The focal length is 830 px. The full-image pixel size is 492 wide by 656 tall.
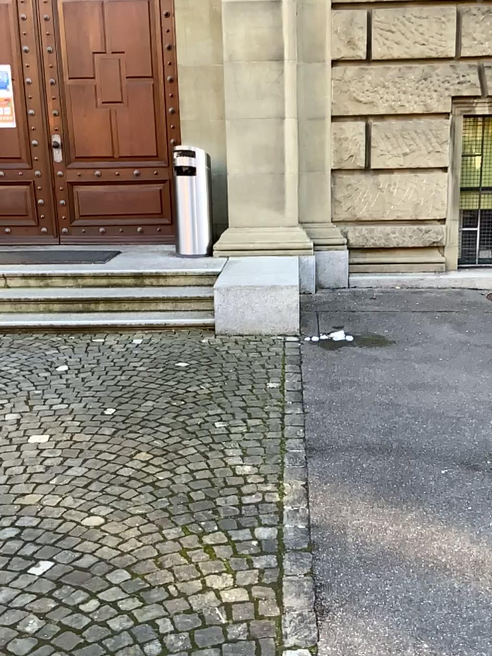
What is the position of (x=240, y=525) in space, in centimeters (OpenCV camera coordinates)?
(-2, 83, 346)

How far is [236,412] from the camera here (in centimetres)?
471

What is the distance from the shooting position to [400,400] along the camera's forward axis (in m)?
4.88

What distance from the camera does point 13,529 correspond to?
3481 millimetres

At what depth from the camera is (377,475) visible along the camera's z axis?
3.90 meters

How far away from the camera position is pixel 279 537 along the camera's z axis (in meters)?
3.35

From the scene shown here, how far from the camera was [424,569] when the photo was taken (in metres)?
3.07

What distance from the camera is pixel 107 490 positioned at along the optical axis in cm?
382

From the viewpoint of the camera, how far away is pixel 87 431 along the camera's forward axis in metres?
4.52

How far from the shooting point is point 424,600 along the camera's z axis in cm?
287
